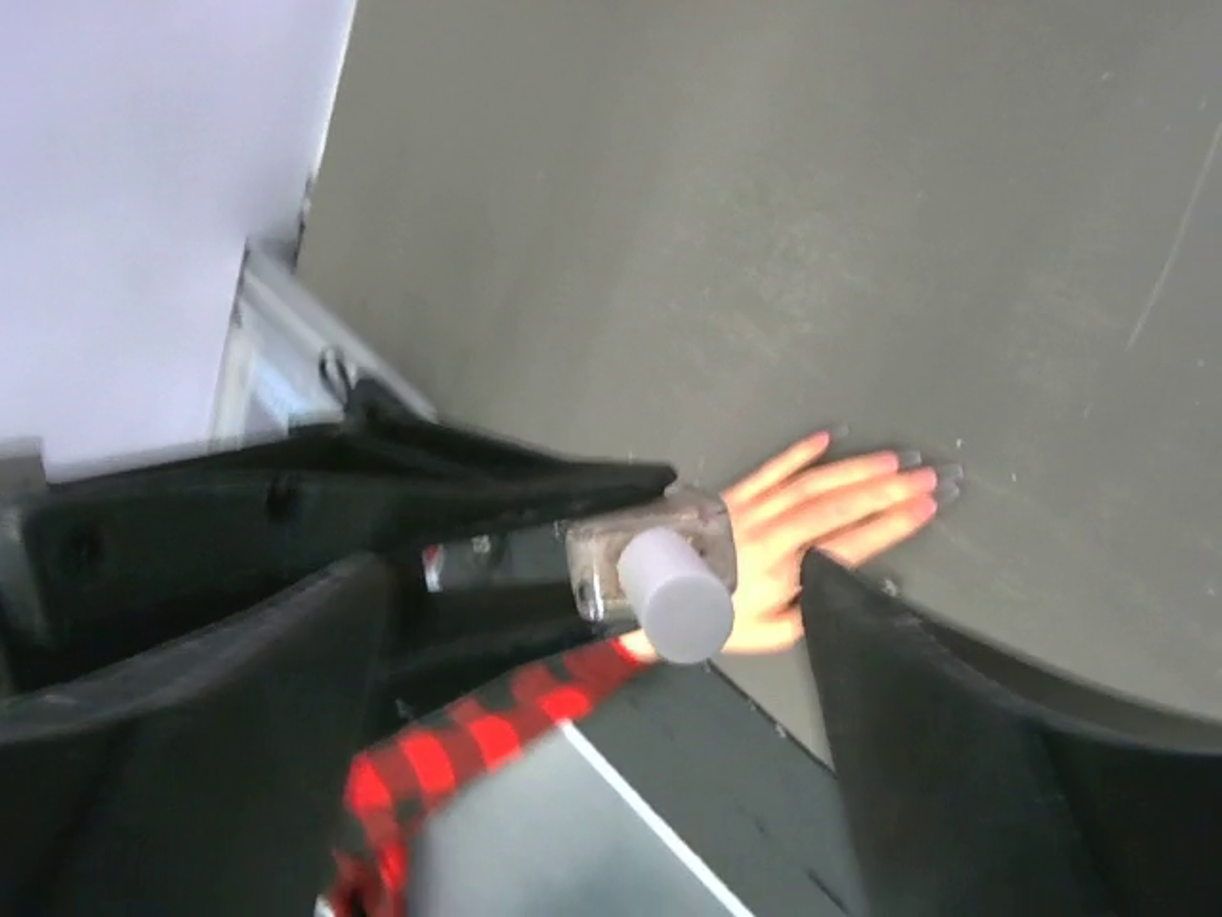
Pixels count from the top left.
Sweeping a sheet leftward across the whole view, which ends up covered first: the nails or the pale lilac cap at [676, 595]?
The nails.
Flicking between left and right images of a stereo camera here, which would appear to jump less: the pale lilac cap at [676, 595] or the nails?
The nails.
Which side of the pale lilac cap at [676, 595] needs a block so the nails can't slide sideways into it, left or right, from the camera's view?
Right.
